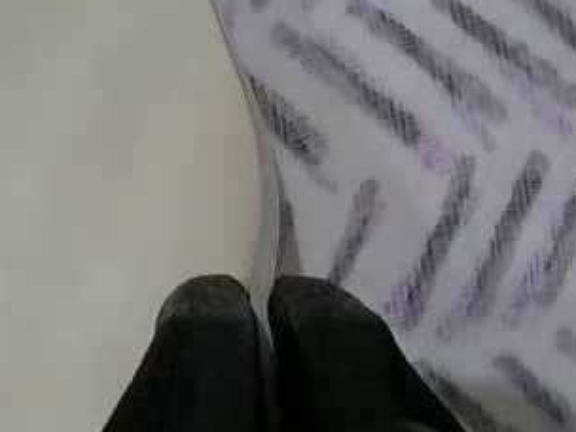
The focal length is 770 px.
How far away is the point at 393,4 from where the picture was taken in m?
0.142

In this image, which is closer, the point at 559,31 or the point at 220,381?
the point at 220,381

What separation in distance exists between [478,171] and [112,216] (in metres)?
0.063

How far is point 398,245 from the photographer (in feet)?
0.436

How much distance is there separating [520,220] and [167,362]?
80 mm

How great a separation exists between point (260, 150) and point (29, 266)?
0.144ft

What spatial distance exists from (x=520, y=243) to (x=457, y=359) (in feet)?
0.074

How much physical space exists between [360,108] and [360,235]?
23 millimetres

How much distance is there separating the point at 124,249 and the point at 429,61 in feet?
0.207

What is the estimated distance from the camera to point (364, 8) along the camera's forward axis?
0.465 ft

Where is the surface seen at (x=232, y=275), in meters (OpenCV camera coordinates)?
(-0.009, 0.010, 0.127)

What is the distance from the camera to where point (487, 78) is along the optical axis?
0.459ft

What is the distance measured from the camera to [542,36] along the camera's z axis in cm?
14.2

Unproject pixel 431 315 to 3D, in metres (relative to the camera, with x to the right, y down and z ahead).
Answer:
(0.024, 0.017, 0.131)

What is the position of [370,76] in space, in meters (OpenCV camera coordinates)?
(0.014, -0.024, 0.139)

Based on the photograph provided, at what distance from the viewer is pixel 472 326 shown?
5.17 inches

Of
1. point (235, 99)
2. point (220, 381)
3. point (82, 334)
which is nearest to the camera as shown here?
point (220, 381)

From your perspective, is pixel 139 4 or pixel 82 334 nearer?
pixel 82 334

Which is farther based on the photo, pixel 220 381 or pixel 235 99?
pixel 235 99

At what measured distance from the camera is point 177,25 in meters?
0.138

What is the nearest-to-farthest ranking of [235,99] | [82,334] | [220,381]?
1. [220,381]
2. [82,334]
3. [235,99]

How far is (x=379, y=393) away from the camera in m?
0.071

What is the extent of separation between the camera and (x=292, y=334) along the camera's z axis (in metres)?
0.082
